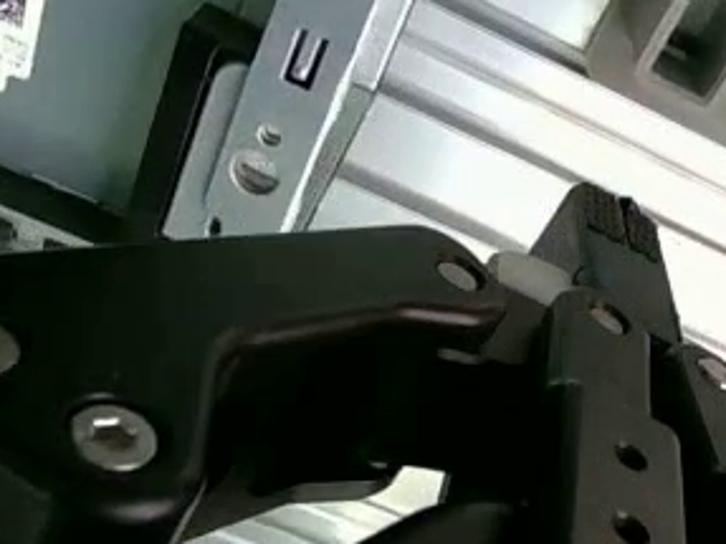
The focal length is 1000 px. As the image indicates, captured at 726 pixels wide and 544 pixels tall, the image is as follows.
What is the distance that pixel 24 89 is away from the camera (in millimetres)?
222

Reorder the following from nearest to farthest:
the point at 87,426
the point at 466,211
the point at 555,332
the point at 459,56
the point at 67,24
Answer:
1. the point at 87,426
2. the point at 555,332
3. the point at 67,24
4. the point at 459,56
5. the point at 466,211

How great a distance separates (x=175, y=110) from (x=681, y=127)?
8.56 inches

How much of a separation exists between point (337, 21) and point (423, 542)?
4.82 inches

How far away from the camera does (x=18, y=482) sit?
2.77 inches

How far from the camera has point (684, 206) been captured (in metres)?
0.374

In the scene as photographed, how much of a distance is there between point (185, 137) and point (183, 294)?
0.385ft

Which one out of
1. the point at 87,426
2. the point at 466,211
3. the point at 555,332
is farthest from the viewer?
the point at 466,211

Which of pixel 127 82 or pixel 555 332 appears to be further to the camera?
pixel 127 82

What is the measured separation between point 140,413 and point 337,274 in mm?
33

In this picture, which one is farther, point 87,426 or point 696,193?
point 696,193

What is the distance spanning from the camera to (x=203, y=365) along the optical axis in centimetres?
8.7

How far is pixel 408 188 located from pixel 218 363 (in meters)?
0.311

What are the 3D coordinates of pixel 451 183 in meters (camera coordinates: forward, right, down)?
(0.390, 0.035, -0.034)

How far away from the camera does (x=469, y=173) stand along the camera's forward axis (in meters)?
0.386

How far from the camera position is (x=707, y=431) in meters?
0.107

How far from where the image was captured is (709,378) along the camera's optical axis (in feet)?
0.390

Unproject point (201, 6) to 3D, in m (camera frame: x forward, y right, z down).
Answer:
(0.203, -0.030, -0.051)

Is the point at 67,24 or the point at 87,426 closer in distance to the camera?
the point at 87,426

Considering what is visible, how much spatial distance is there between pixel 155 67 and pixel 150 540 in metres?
0.154

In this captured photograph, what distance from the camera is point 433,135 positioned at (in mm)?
381

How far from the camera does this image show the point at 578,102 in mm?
363

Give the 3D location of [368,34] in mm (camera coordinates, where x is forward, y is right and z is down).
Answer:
(190, 1, -44)
